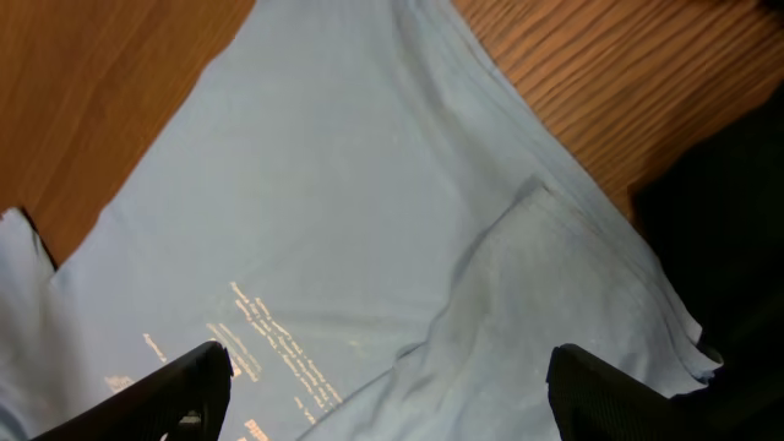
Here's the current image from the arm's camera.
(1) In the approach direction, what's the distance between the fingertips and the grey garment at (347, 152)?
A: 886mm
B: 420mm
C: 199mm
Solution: C: 199mm
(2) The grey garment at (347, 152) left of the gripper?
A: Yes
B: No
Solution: A: Yes
